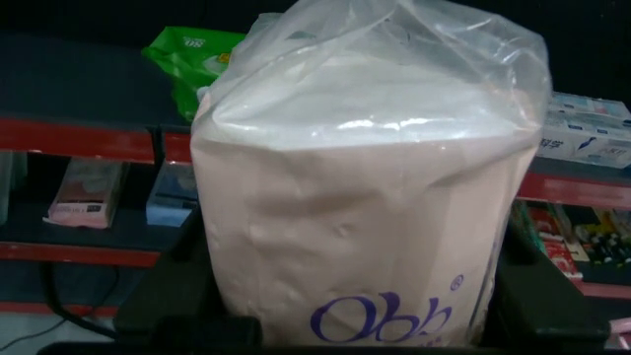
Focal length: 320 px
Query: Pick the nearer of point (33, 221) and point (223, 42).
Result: point (223, 42)
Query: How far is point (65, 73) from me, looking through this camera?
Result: 0.412 m
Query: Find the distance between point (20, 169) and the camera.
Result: 0.723 m
